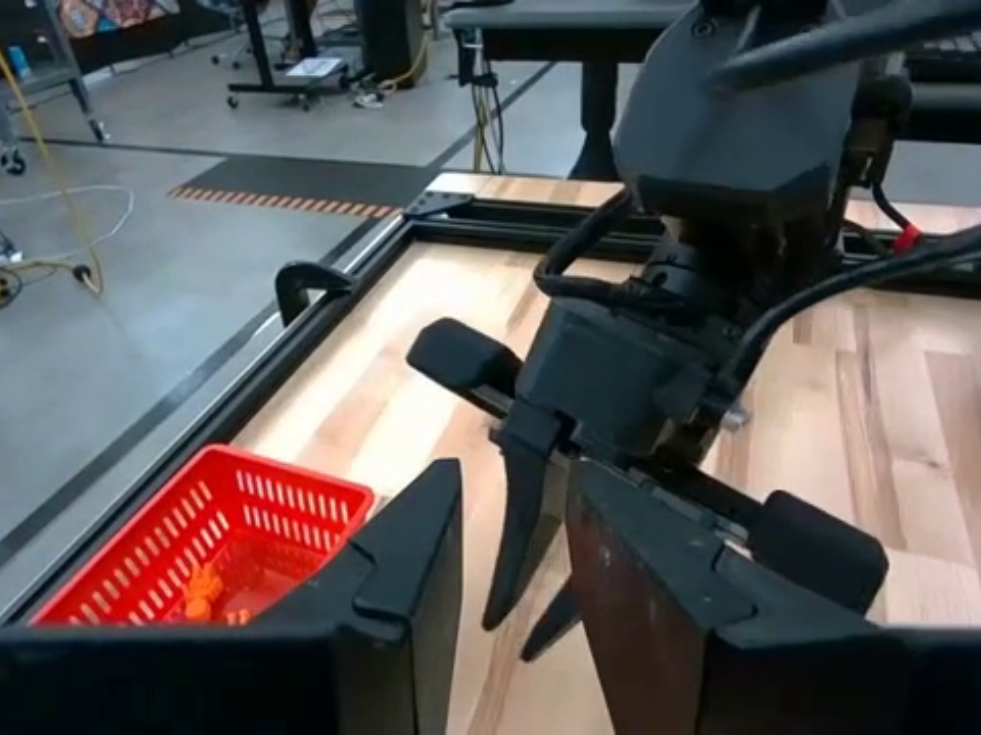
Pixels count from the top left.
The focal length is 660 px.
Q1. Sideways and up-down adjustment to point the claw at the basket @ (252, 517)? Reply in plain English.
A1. The move is 0.130 m left and 0.156 m down.

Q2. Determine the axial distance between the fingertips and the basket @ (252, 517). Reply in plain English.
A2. The basket @ (252, 517) is 0.237 m ahead.

